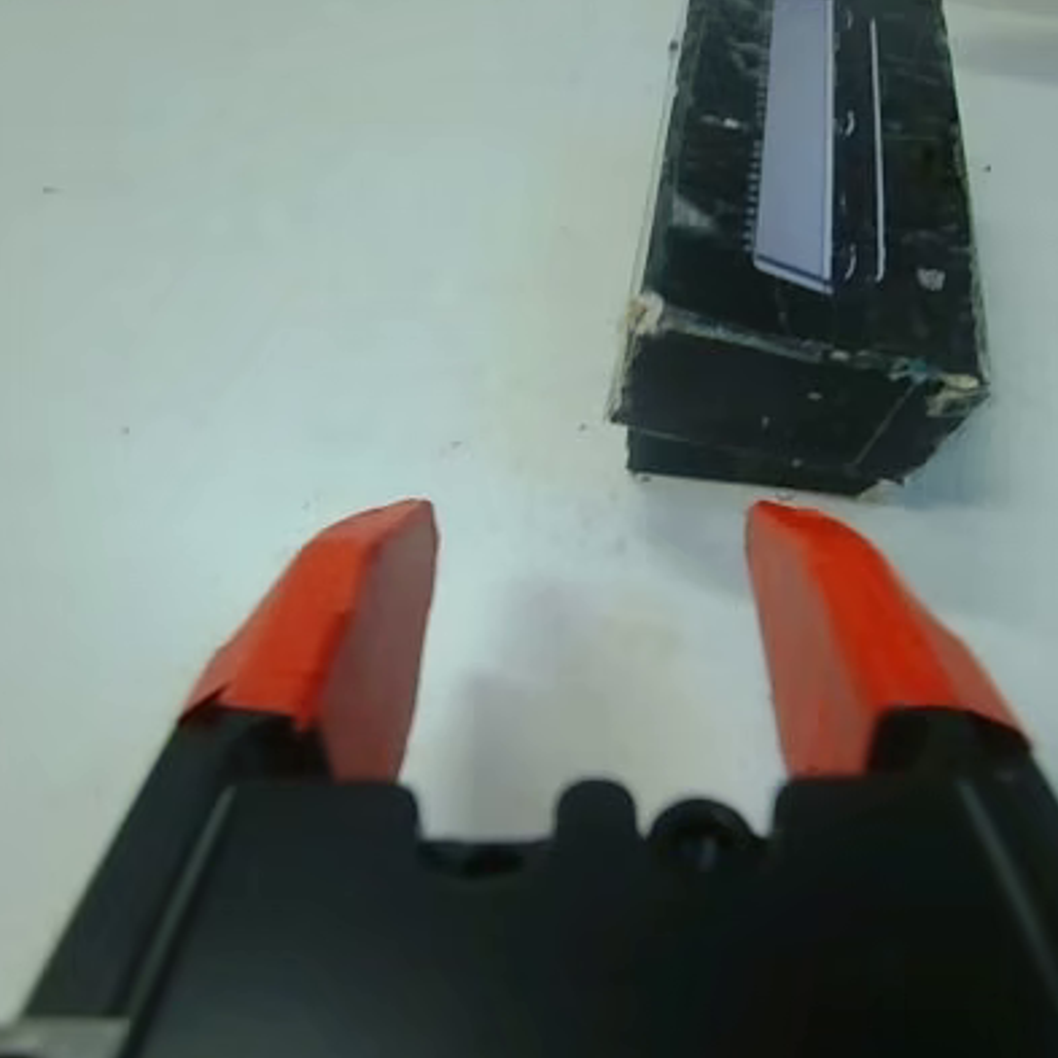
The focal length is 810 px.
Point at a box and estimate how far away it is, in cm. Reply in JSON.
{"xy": [803, 313], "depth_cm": 11.9}
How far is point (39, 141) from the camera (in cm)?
21.6
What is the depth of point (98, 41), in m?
0.24
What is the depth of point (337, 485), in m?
0.16
